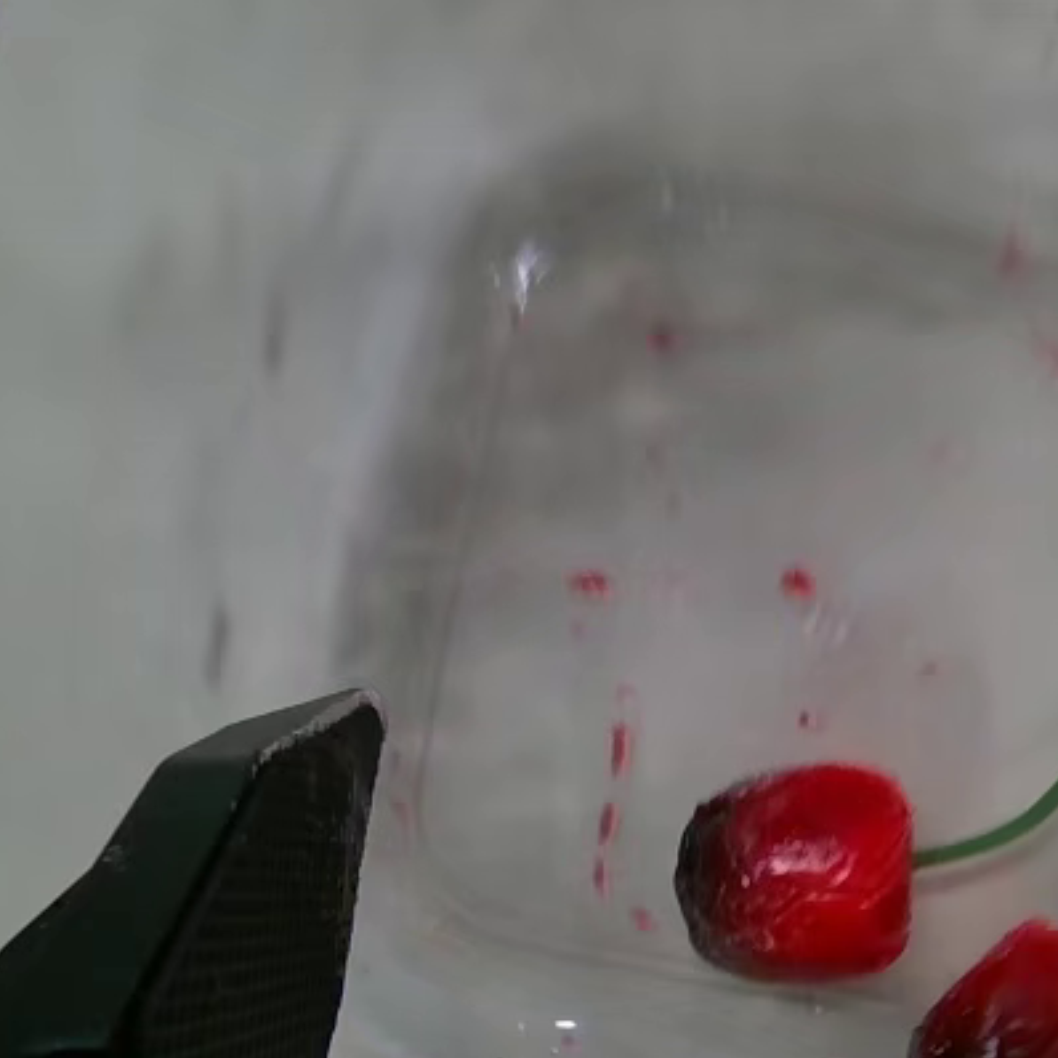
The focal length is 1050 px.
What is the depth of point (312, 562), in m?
0.139
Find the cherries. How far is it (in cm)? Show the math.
Pixel: (862, 913)
Opposite edges: (676, 873), (910, 873)
Size in pixels = 910 − 676 = 234 px
True size ≈ 2.8 cm
Distance = focal length × true size ÷ size in pixels = 1050 × 2.8 ÷ 234 = 12.6 cm
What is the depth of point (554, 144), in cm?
13.3
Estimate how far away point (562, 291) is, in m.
0.136
